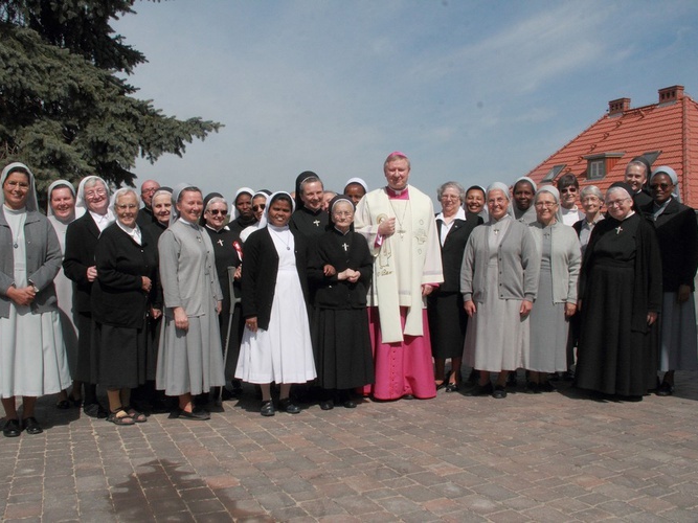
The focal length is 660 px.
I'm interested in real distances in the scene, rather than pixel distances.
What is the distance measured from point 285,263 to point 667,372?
13.7 ft

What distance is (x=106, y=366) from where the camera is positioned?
18.2 feet

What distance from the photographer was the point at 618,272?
6570 millimetres

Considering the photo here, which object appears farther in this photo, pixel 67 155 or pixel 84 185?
pixel 67 155

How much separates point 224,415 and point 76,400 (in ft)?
5.13

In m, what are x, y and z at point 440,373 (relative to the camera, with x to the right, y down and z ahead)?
(1.01, 1.25, 7.36)

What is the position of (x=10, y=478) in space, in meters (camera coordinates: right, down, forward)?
(-2.21, 1.42, 4.28)

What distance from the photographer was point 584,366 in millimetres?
6661

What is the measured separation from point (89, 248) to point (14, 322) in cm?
89

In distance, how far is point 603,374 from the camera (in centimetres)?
658

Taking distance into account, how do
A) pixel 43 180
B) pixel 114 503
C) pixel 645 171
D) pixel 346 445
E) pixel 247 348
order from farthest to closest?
pixel 43 180, pixel 645 171, pixel 247 348, pixel 346 445, pixel 114 503

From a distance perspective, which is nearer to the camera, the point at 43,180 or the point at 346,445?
the point at 346,445

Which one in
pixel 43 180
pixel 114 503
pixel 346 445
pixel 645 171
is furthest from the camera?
pixel 43 180

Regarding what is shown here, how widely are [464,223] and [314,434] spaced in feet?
9.67

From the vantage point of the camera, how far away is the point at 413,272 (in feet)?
21.8

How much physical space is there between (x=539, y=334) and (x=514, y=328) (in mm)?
322

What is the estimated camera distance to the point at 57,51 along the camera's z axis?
1106cm

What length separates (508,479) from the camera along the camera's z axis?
4263 millimetres

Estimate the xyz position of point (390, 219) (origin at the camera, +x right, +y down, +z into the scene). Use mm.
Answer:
(414, -420, 6572)

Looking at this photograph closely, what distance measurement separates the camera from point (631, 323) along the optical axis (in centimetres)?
652

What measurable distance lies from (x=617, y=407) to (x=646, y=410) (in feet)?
0.80

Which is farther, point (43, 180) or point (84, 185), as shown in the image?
point (43, 180)

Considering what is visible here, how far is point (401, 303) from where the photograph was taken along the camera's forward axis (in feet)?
21.6
